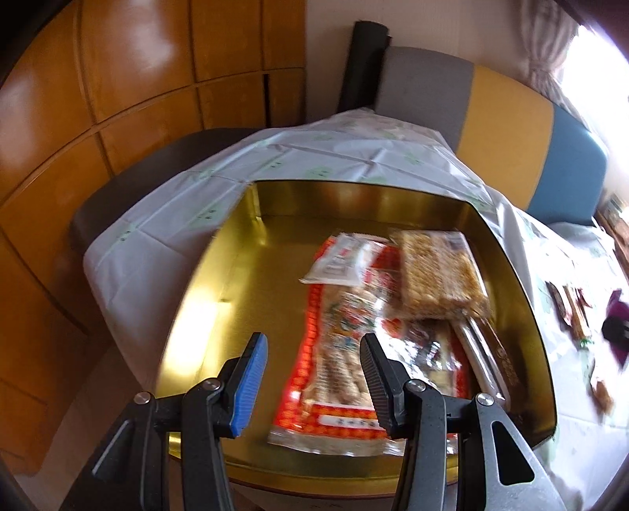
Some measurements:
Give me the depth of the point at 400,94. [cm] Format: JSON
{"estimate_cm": 72.8}
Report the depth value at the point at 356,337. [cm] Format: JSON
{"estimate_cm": 16.9}
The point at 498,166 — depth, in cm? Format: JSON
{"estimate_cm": 66.7}
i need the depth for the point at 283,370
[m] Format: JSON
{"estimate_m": 0.173}
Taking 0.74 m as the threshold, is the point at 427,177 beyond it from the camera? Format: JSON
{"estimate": false}
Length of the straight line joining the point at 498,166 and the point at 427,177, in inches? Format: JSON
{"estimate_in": 25.2}
